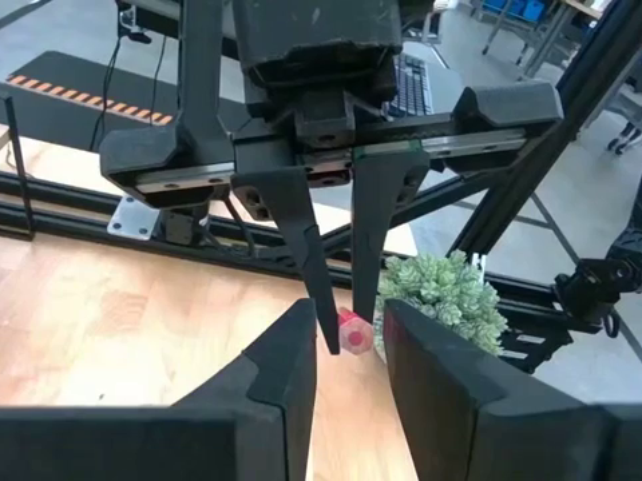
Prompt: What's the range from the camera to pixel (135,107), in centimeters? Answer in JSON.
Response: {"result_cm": 230.4}

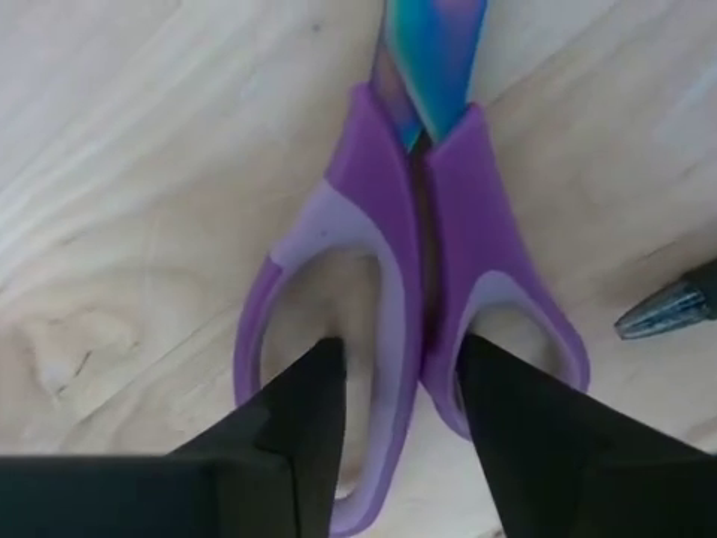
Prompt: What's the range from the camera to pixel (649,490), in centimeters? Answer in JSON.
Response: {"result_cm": 4.7}

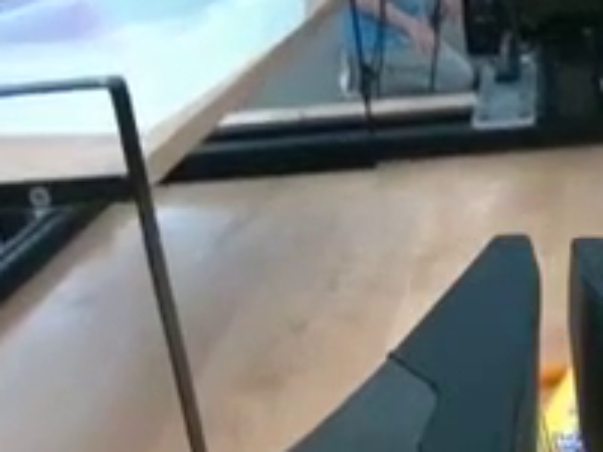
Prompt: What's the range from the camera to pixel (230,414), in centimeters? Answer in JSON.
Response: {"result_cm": 47.6}

